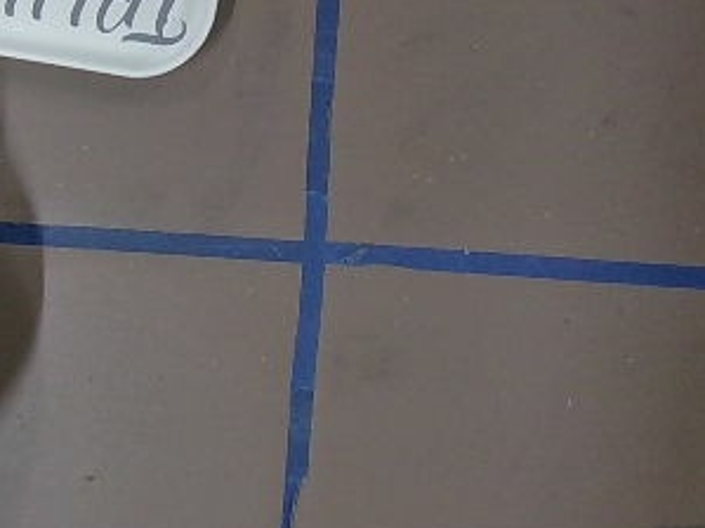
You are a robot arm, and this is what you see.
Q1. Less than 36 cm from the camera: is that where the point at (666, 140) is? True or false?
A1. False

Q2. Along the viewing direction, how far away is the point at (78, 413), in centimeters? Round it.
A2. 49 cm

Q3. what is distance of the point at (241, 482) to the camera
I need it in centimeters. Round it.
A3. 50 cm

Q4. What depth would a depth sensor at the camera report for the point at (78, 420), in centimeters? Round it.
A4. 49 cm

